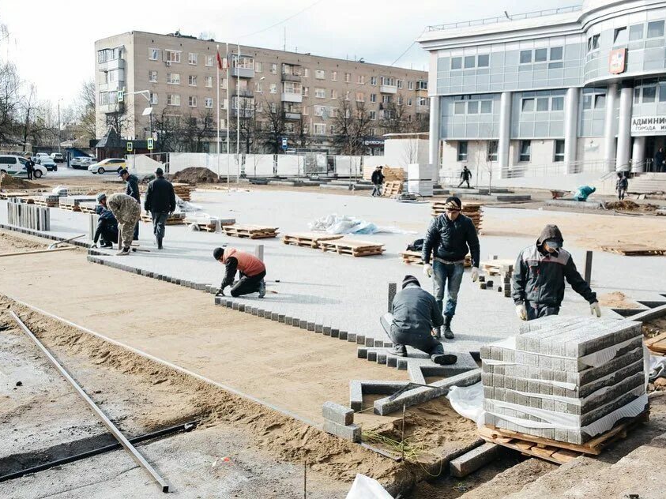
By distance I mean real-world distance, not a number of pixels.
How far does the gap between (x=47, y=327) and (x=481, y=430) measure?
694 cm

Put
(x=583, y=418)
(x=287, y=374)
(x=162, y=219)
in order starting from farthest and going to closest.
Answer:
1. (x=162, y=219)
2. (x=287, y=374)
3. (x=583, y=418)

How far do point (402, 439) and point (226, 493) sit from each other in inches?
69.8

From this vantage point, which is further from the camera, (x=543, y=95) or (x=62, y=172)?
(x=62, y=172)

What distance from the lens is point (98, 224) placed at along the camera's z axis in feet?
59.4

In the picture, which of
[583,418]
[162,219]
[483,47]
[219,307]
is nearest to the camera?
[583,418]

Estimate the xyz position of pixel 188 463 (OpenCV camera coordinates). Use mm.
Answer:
(-1238, 1830, 6016)

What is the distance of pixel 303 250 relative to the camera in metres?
18.3

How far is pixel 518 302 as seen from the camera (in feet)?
27.0

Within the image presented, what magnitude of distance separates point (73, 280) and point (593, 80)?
42.6 m

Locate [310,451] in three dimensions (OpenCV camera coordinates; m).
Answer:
(-0.20, 1.78, 6.22)

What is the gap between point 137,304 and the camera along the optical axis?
39.5 ft

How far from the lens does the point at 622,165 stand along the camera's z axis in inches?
1874

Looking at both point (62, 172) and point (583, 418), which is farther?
point (62, 172)

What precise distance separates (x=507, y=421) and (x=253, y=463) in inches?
90.0

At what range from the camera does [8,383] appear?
8.08 m

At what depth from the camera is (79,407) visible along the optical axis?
734 centimetres

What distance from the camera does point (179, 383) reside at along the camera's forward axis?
8.01 meters

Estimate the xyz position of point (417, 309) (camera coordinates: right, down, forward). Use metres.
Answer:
(1.04, 0.74, 8.69)

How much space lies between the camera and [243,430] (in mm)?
6701

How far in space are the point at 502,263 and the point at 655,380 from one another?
634 cm

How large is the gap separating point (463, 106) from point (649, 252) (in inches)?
1629

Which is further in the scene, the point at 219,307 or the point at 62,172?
the point at 62,172
